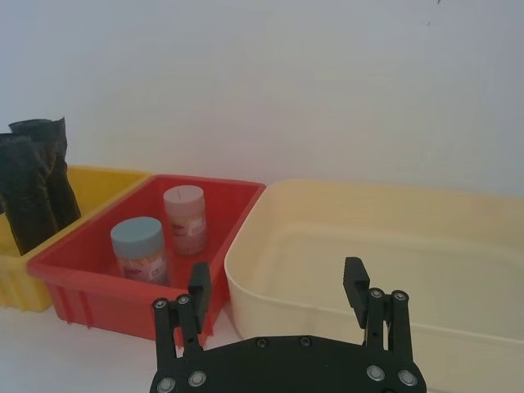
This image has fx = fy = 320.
Question: Confirm or deny: the pink-lid jar at (184, 202) is wider than 80 mm. True or false?
Answer: False

Question: how big is the pink-lid jar at (184, 202) lengthwise
Measure in mm. No need to be exact.
Answer: Approx. 88 mm

Question: The pink-lid jar at (184, 202) — depth, in mm? No need to be exact.
Answer: Approx. 383 mm

